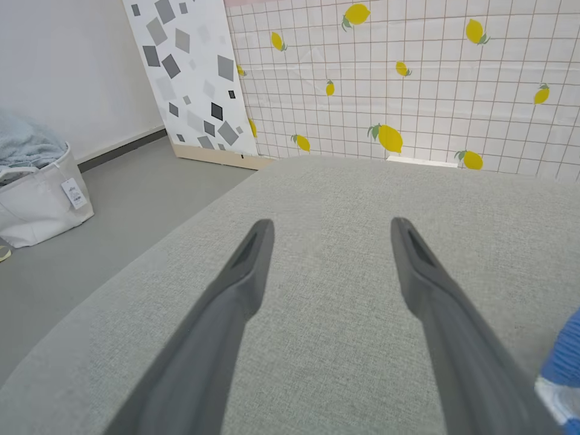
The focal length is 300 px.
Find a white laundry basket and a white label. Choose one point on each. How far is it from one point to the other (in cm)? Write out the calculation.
White laundry basket: pixel (27, 212), depth ≈ 100.0 cm
White label: pixel (70, 186), depth ≈ 109.2 cm
Difference across the image ≈ 12.7 cm
Depth difference = 109.2 − 100.0 = 9.2 cm
Distance = √(difference across the image² + depth difference²) = √(12.7² + 9.2²) = 15.7 cm
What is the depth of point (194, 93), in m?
1.273
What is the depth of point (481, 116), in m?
0.830
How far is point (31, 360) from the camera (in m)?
0.259
